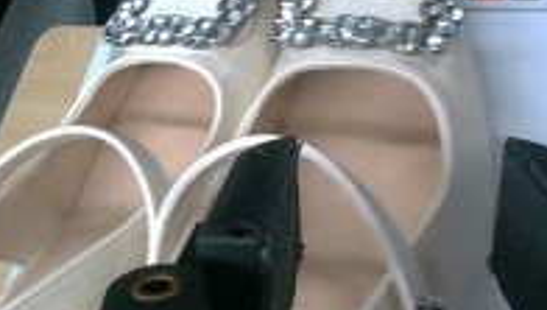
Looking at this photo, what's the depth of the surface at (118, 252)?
0.164 m
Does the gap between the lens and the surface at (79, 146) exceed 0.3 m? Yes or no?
no
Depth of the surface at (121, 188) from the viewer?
0.227 m
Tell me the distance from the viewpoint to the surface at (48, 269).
0.215 m
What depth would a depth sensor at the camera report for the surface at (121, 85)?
0.239 m
